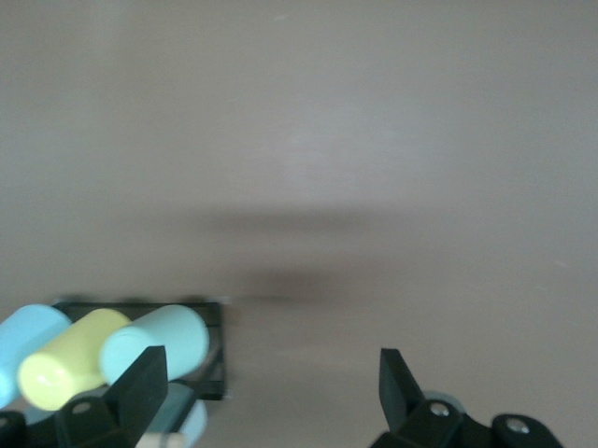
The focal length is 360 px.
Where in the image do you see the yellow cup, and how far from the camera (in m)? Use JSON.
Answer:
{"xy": [70, 365], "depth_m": 0.321}

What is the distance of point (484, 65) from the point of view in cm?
41.8

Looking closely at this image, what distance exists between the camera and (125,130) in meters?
0.447

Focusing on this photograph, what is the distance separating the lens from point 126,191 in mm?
458

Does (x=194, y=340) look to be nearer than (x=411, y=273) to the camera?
Yes

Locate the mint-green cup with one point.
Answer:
(154, 341)

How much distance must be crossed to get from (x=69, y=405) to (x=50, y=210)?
0.449m

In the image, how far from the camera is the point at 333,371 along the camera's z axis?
477 millimetres

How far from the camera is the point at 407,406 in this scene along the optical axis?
11.3 centimetres

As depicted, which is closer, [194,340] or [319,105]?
[194,340]

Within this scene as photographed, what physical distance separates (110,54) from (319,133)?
27.1 cm

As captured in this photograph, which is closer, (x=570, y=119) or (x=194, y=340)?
(x=194, y=340)

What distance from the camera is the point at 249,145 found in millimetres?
443

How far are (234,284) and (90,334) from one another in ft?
0.556

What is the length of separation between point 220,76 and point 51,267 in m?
0.336

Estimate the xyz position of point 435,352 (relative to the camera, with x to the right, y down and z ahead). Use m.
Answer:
(0.175, 0.165, 0.467)

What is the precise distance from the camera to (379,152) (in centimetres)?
43.7

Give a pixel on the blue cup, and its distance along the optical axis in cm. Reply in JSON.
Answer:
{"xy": [28, 337], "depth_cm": 35.1}

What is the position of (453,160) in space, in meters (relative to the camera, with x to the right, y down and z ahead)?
(0.184, -0.079, 0.434)

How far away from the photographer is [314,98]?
0.432 metres

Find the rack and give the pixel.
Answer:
(213,378)
